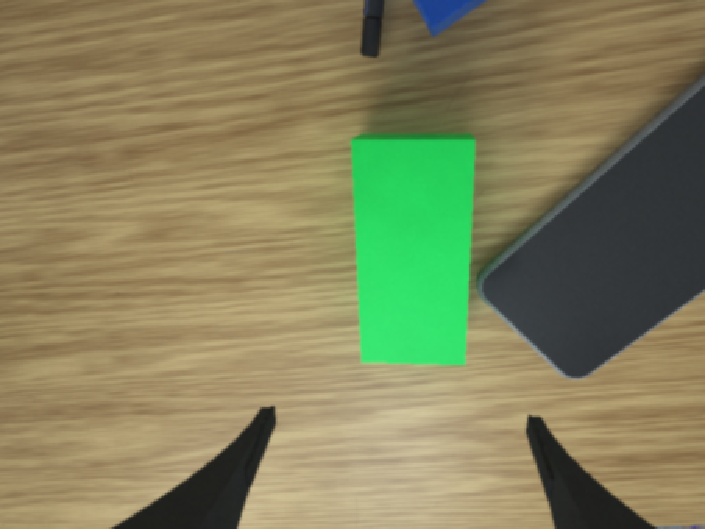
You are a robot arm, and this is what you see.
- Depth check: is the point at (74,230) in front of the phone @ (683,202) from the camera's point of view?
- No.
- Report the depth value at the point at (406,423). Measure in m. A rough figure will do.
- About 0.25 metres.
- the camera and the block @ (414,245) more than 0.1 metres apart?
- Yes.
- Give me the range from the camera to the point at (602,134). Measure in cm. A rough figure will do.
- About 18 centimetres.
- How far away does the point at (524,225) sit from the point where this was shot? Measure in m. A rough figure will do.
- About 0.20 metres.
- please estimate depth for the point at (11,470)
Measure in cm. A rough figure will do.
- About 30 centimetres.
